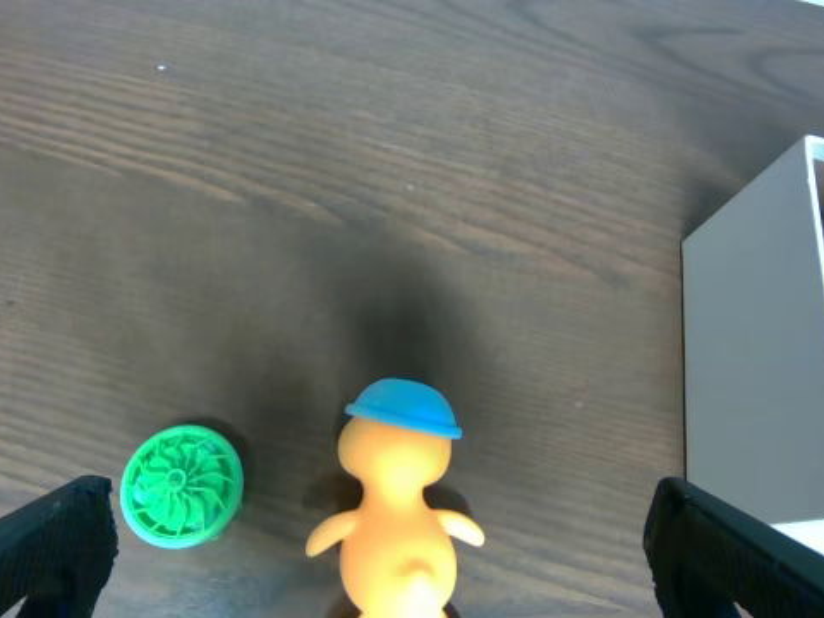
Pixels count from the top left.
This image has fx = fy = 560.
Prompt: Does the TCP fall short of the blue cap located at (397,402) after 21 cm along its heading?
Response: No

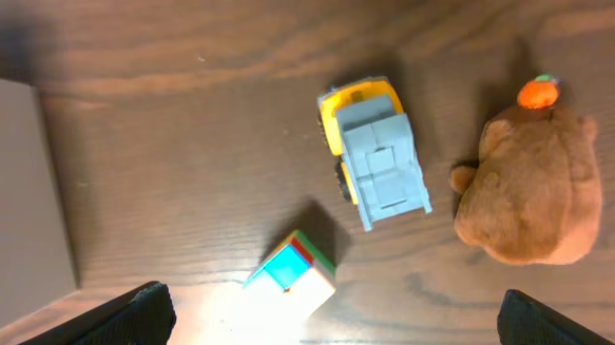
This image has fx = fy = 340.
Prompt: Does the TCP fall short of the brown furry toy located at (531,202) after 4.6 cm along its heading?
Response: Yes

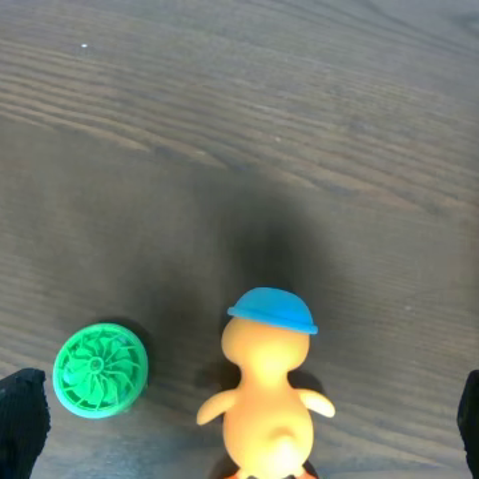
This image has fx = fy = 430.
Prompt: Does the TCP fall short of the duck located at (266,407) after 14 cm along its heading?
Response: No

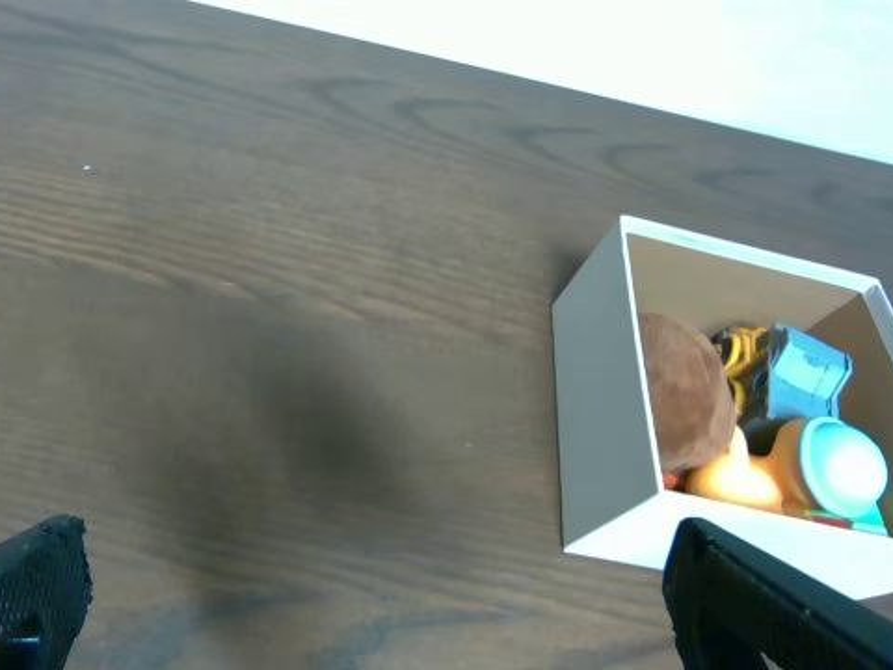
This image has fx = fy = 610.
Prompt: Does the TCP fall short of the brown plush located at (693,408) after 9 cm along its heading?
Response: Yes

